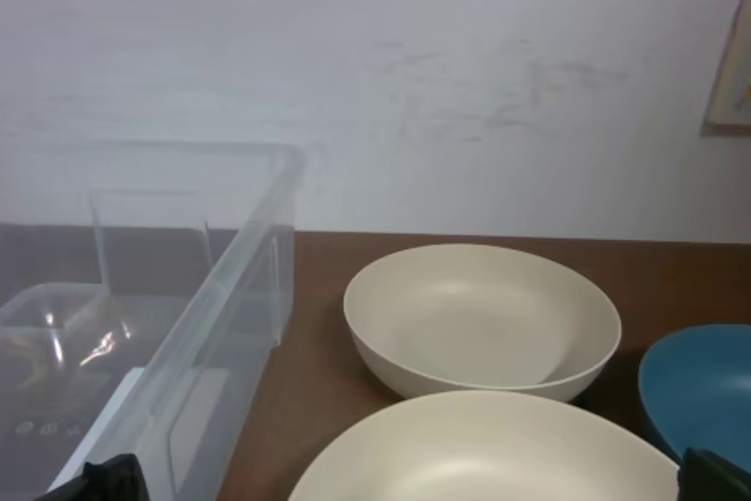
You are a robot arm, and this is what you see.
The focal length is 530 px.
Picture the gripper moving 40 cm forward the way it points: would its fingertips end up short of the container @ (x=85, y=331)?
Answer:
No.
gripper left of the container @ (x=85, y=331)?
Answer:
No.
